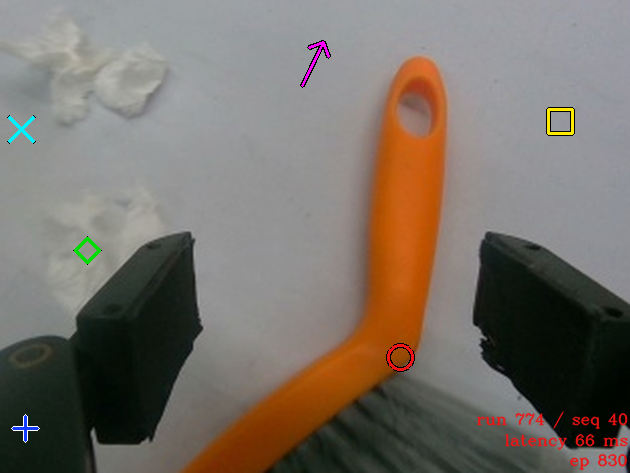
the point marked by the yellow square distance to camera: 178 mm
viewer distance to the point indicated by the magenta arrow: 185 mm
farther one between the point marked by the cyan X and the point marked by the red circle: the point marked by the cyan X
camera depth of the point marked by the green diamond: 159 mm
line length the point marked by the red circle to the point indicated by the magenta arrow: 130 mm
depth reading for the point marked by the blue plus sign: 50 mm
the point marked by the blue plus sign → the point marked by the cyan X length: 162 mm
